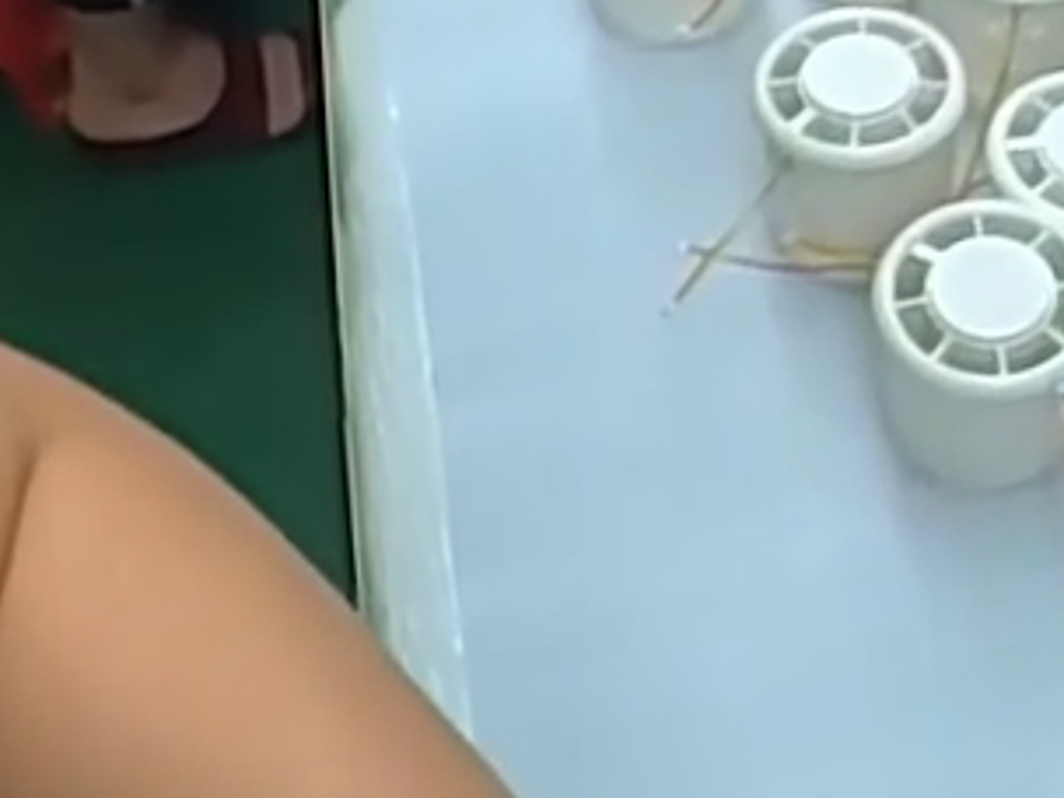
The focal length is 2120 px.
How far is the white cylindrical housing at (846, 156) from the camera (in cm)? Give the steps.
Edge pixels: (859, 8), (859, 273)
True size: about 7.1 cm
Apparent size = 273 - 8 = 265 px
Distance from the camera = focal length * true size / apparent size = 2120 * 7.1 / 265 = 56.8 cm
